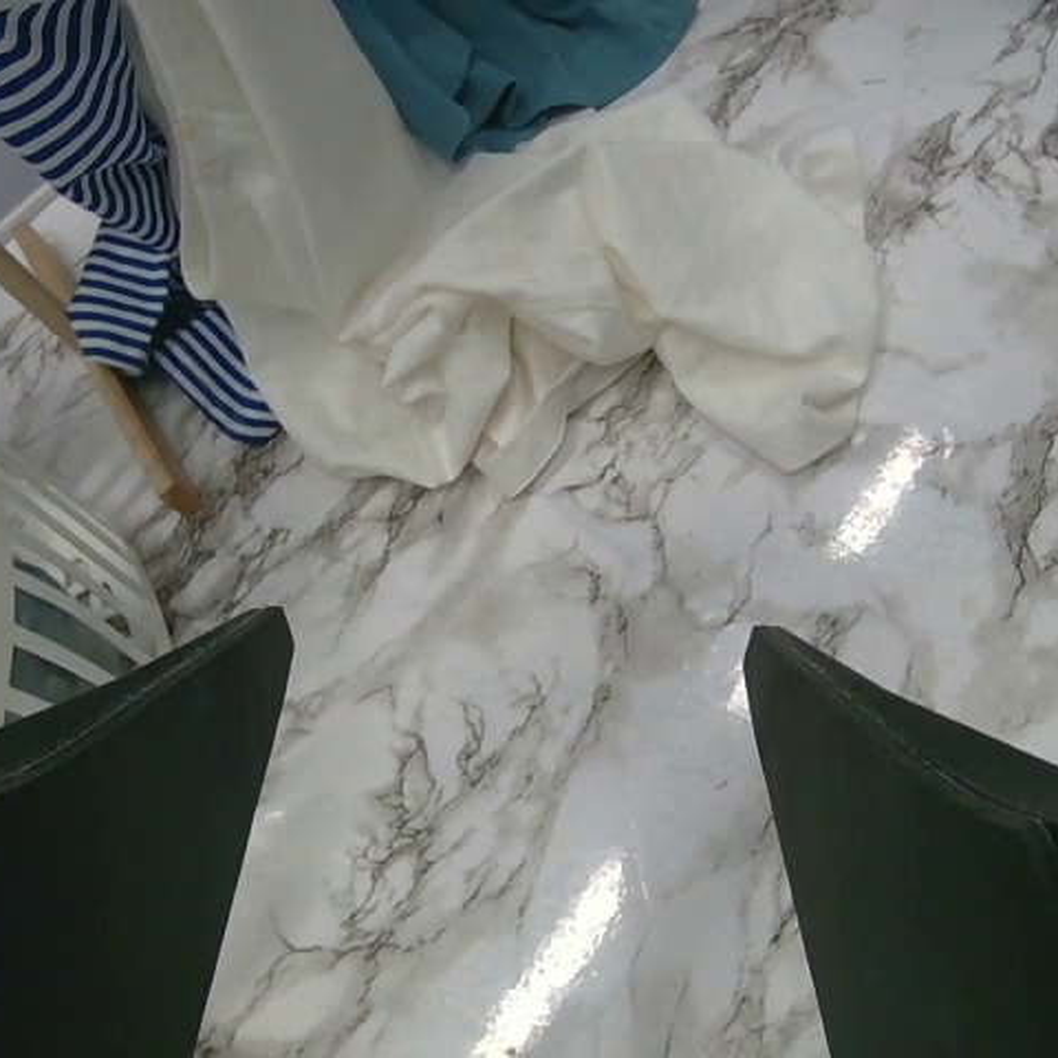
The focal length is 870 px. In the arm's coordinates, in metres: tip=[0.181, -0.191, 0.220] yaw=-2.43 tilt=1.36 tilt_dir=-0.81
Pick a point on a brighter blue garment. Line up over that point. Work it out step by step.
Brighter blue garment: pixel (477, 76)
Spot straight below the gripper: (652, 835)
Offset right in the picture ≈ -0.066 m
Offset up in the picture ≈ 0.399 m
Picture right, in the arm's axes = (cos(yaw), sin(yaw)) = (cos(-2.43), sin(-2.43)) = (-0.757, -0.653)
Picture up, in the arm's axes = (-sin(yaw), cos(yaw)) = (0.653, -0.757)
Move = offset right × picture right + offset up × picture up = -0.066 × (-0.757, -0.653) + 0.399 × (0.653, -0.757) = (0.311, -0.259) m
Target = tip + move = (0.181, -0.191) + (0.311, -0.259) = (0.492, -0.450) m
Length of the move = √(0.311² + (-0.259)²) = 0.405 m
Lined up to begin with (within 0.02 m)? 0.405 ≥ 0.02, so no
